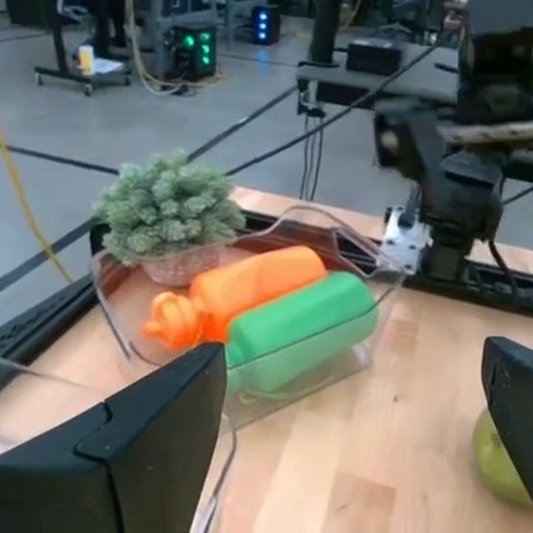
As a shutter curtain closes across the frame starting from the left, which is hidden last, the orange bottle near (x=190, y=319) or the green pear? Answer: the green pear
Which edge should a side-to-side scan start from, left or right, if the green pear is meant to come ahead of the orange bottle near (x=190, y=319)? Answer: right
